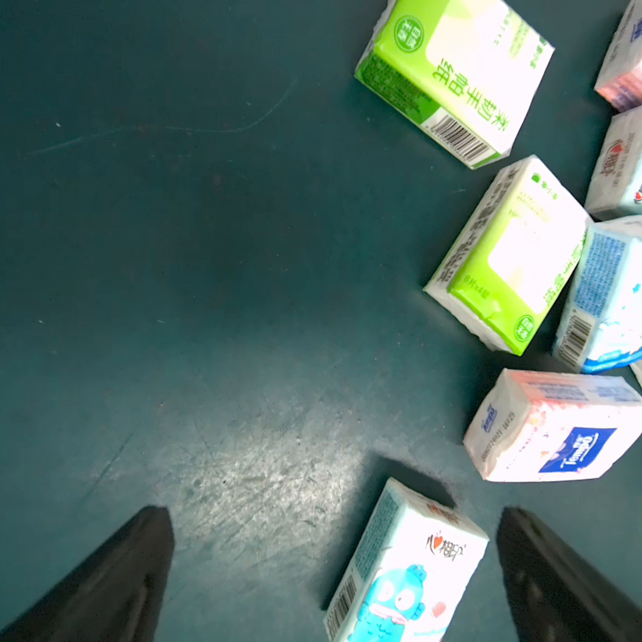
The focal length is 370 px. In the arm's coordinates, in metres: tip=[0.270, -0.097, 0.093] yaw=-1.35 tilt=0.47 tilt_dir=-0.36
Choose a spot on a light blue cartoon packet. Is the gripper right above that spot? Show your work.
Light blue cartoon packet: at (421, 548)
Where the gripper would land: (290, 424)
Offset right in the image: about 0.056 m
Offset up in the image: about -0.053 m
Image right, in the arm's axes = (cos(yaw), sin(yaw)) = (cos(-1.35), sin(-1.35)) = (0.219, -0.976)
Image up, in the arm's axes = (-sin(yaw), cos(yaw)) = (0.976, 0.219)
Move = offset right * image right + offset up * image up = 0.056 * (0.219, -0.976) + (-0.053) * (0.976, 0.219) = (-0.039, -0.066) m
New position = tip + move = (0.270, -0.097) + (-0.039, -0.066) = (0.231, -0.163) m
Distance to move = sqrt((-0.039)^2 + (-0.066)^2) = 0.077 m
Lined up (within 0.02 m)? 0.077 >= 0.02, so no
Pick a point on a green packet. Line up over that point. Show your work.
Green packet: at (454, 61)
Where the gripper would land: (290, 424)
Offset right in the image: about 0.067 m
Offset up in the image: about 0.146 m
Image right, in the arm's axes = (cos(yaw), sin(yaw)) = (cos(-1.35), sin(-1.35)) = (0.219, -0.976)
Image up, in the arm's axes = (-sin(yaw), cos(yaw)) = (0.976, 0.219)
Move = offset right * image right + offset up * image up = 0.067 * (0.219, -0.976) + 0.146 * (0.976, 0.219) = (0.157, -0.033) m
New position = tip + move = (0.270, -0.097) + (0.157, -0.033) = (0.427, -0.130) m
Distance to move = sqrt(0.157^2 + (-0.033)^2) = 0.160 m
Lined up before moving (within 0.02 m)? 0.160 >= 0.02, so no
